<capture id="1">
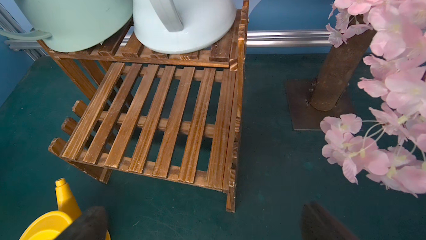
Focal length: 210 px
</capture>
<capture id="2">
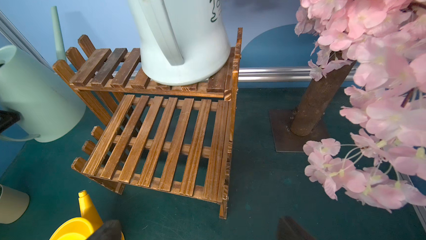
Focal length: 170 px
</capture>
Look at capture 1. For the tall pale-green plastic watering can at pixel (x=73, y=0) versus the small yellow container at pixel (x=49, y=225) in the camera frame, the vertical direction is up.
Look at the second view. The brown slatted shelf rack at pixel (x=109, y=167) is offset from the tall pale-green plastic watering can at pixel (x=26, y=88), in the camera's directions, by 6.5 inches to the right, 5.8 inches down and 0.3 inches forward.
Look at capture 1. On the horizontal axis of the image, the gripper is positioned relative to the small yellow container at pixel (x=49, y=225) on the right.
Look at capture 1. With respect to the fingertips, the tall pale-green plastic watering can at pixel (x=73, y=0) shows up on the left side of the frame.
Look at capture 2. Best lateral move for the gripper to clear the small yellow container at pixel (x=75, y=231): right.
